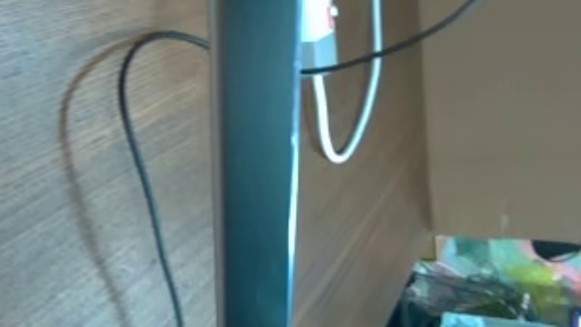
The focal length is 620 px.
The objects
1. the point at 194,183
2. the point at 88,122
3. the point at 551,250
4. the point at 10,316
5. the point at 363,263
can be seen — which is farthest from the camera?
the point at 551,250

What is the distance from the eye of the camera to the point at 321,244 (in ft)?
1.950

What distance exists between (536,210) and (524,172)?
0.206 feet

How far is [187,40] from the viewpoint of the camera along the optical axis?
386 millimetres

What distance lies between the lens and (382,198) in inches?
29.71

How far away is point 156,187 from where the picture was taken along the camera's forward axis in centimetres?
36.4

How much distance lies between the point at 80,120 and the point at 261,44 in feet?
0.888

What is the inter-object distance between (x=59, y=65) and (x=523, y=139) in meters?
0.737

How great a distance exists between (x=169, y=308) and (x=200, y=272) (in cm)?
3.7

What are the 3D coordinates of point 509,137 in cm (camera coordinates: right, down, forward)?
(31.0, -3.6, 89.2)

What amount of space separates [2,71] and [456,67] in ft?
2.374

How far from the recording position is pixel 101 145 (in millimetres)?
321

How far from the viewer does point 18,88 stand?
0.891ft

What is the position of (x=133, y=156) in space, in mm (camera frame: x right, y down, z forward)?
(-89, -4, 344)

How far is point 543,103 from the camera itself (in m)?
0.857

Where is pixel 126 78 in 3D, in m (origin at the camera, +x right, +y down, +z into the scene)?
(-0.091, -0.047, 0.337)

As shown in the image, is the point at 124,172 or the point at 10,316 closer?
the point at 10,316

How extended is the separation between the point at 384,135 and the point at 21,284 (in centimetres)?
53.9

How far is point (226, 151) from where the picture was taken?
6.1 centimetres

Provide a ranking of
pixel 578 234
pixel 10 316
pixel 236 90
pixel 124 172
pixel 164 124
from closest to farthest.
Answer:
pixel 236 90, pixel 10 316, pixel 124 172, pixel 164 124, pixel 578 234

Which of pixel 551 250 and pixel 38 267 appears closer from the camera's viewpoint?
pixel 38 267

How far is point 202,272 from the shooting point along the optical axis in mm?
409
